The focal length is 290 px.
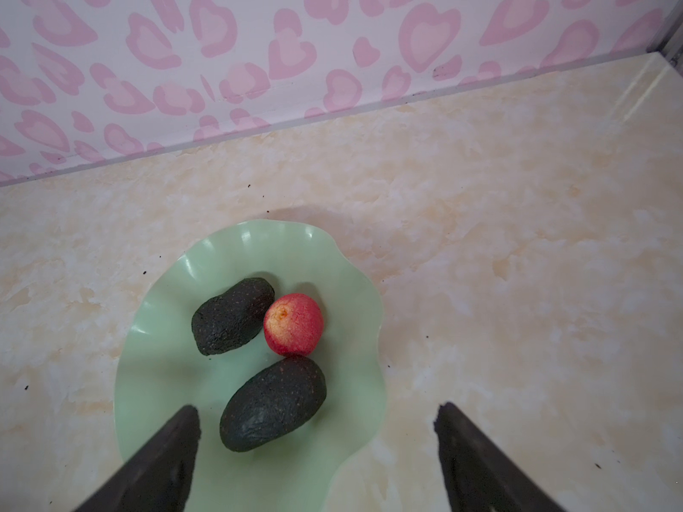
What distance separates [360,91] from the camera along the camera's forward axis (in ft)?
1.41

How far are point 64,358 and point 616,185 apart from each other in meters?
0.62

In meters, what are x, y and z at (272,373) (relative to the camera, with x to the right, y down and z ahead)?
(-0.055, 0.086, 0.221)

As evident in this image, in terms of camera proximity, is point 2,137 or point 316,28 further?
point 2,137

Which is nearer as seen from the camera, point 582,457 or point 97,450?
point 582,457

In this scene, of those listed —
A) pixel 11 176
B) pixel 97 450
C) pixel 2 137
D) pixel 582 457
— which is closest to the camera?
pixel 582 457

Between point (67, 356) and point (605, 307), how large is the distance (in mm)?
548

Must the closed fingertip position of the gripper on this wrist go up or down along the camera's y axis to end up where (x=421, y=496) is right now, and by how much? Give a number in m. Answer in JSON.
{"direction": "down", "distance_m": 0.117}

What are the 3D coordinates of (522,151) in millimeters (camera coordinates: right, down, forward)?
(201, -111, 345)

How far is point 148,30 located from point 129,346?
1.174 ft

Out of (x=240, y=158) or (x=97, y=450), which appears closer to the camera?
(x=97, y=450)

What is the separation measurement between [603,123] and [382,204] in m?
0.26

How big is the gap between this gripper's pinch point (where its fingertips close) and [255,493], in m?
0.16

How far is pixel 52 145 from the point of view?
1.490 ft

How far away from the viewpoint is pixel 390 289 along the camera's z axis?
293 mm

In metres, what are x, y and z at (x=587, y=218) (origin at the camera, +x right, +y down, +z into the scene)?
(0.234, -0.034, 0.300)

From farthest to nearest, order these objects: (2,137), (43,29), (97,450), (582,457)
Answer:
1. (2,137)
2. (43,29)
3. (97,450)
4. (582,457)

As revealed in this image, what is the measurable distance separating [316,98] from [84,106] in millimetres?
358

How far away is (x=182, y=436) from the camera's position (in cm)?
7.9

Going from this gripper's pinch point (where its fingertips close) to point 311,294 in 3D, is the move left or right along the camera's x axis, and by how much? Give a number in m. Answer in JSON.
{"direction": "left", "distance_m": 0.021}

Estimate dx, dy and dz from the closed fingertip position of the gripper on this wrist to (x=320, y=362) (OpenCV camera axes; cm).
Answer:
(-1.0, 4.1, 16.7)

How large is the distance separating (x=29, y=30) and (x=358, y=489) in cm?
60.0

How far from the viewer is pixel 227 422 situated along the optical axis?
21.4 centimetres

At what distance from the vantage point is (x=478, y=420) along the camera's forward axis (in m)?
0.24

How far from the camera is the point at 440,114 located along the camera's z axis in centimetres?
38.9

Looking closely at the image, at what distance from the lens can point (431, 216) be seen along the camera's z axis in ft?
1.06

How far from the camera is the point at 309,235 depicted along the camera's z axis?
10.45 inches
